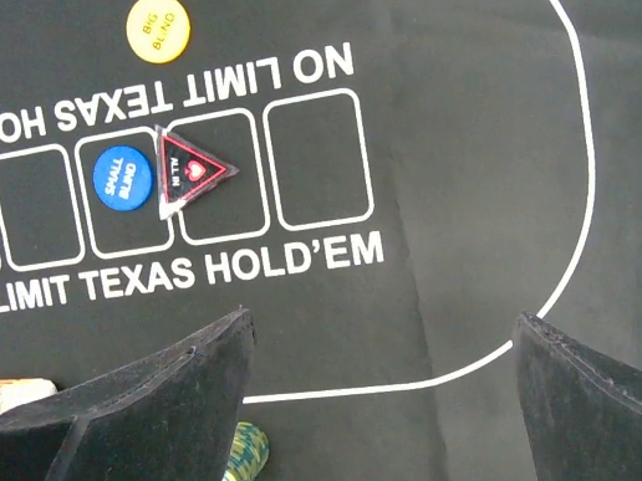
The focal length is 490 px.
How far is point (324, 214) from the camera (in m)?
0.36
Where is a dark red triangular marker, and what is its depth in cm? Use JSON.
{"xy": [189, 170], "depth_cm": 36.1}
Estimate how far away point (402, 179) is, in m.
0.34
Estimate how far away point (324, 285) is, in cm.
36.0
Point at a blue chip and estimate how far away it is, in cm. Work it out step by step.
Pixel: (123, 179)
Endpoints: (123, 146), (123, 210)
Apparent size = 210 − 146 = 64 px
True size ≈ 4.9 cm
Distance = focal length × true size / apparent size = 490 × 4.9 / 64 = 37.5 cm
